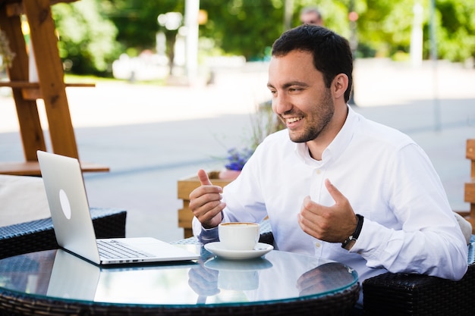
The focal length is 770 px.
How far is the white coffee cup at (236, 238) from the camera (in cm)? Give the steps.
Edge pixels: (218, 235), (259, 235)
Physical size ~ 13.3 cm
Size in the image = 259 - 218 = 41 px
Distance = focal length * physical size / size in the image = 770 * 13.3 / 41 = 249.8 cm
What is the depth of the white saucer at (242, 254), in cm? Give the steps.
Edge pixels: (203, 247), (273, 248)
Physical size ~ 22.4 cm
Size in the image = sqrt((273 - 203)**2 + (248 - 247)**2) = 70 px
Distance = focal length * physical size / size in the image = 770 * 22.4 / 70 = 246.4 cm
